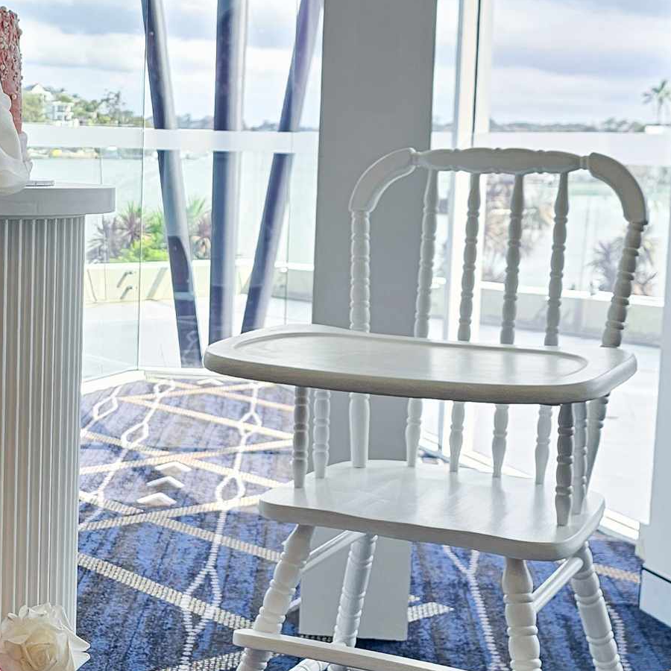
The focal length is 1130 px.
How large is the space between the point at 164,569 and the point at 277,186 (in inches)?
98.5

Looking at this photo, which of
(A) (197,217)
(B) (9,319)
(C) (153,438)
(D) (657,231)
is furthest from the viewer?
(A) (197,217)

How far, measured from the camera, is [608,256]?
139 inches

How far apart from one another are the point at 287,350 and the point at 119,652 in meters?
1.06

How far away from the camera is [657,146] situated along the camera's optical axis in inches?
129

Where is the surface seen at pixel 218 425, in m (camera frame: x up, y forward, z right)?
(-0.34, 4.24, -0.44)

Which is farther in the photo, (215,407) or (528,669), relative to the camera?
(215,407)

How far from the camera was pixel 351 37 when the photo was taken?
2222 mm

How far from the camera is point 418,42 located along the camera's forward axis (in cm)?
223

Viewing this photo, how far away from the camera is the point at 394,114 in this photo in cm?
225

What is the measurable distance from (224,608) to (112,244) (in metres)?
2.62

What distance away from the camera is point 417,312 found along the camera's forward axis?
1934 millimetres

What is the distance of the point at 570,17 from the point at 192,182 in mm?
1970

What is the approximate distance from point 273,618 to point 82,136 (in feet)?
11.1

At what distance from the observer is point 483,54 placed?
12.8 feet

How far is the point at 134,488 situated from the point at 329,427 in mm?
1173

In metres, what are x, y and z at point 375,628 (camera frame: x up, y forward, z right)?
(-0.60, 2.37, 0.08)

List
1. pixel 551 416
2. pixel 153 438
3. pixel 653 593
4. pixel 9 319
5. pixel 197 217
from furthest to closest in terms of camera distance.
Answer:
pixel 197 217
pixel 153 438
pixel 653 593
pixel 551 416
pixel 9 319

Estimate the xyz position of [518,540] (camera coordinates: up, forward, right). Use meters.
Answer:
(-0.25, 1.43, 0.22)

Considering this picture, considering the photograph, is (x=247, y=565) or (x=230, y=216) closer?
(x=247, y=565)

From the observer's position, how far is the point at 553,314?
1779 millimetres

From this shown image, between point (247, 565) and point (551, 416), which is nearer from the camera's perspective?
point (551, 416)

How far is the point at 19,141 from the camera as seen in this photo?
4.37 ft
